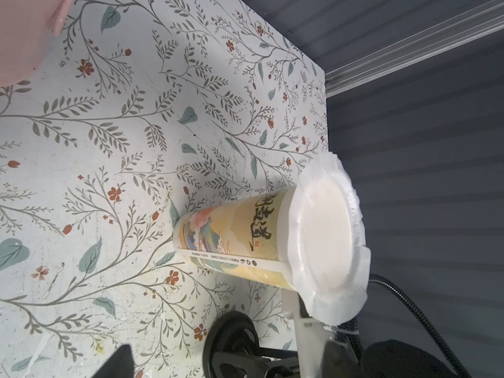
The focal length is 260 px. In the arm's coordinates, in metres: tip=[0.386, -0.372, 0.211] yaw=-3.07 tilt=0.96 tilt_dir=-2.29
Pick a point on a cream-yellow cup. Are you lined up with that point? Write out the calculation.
Cream-yellow cup: pixel (237, 237)
Spot straight below the gripper: (71, 294)
Gap right in the image ≈ 0.087 m
Gap up in the image ≈ 0.044 m
Image right, in the arm's axes = (cos(yaw), sin(yaw)) = (cos(-3.07), sin(-3.07)) = (-0.997, -0.072)
Image up, in the arm's axes = (-sin(yaw), cos(yaw)) = (0.072, -0.997)
Move = gap right · image right + gap up · image up = 0.087 · (-0.997, -0.072) + 0.044 · (0.072, -0.997) = (-0.084, -0.050) m
New position = tip + move = (0.386, -0.372) + (-0.084, -0.050) = (0.302, -0.422) m
Distance to move = √((-0.084)² + (-0.050)²) = 0.098 m
Lined up (within 0.02 m)? 0.098 ≥ 0.02, so no
